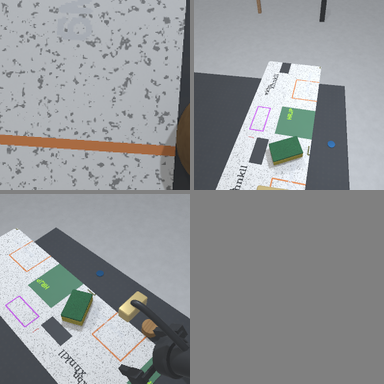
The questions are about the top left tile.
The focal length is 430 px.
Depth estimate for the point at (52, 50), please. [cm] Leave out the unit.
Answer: 16.1
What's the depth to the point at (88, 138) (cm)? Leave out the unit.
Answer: 16.2
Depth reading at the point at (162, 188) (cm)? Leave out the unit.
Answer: 16.5
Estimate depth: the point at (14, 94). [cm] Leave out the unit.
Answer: 15.9
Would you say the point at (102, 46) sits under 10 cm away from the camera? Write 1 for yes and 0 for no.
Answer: 0
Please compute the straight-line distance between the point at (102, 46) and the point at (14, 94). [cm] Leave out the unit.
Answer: 3.7
